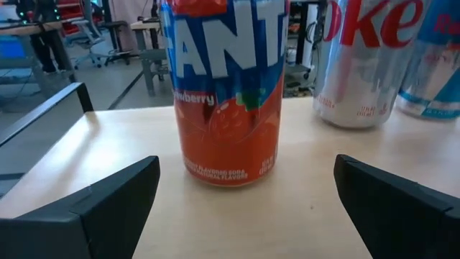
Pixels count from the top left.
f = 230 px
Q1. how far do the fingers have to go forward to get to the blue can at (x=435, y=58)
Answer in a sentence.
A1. That'd be 10.3 cm.

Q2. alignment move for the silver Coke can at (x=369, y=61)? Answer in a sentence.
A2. Shift 9.1 cm right and 4.3 cm up.

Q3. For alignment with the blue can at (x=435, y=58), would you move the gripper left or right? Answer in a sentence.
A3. I'd say right.

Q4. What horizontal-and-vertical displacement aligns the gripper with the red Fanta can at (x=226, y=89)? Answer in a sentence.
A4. Go 1.1 cm left and 3.4 cm up.

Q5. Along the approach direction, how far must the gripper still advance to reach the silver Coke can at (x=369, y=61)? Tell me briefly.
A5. 7.8 cm in the pointing direction.

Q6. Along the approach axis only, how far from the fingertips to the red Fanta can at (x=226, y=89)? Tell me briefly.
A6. Roughly 1.7 cm.

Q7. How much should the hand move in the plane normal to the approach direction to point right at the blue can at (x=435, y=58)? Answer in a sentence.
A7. It's 15.9 cm right and 4.3 cm up.

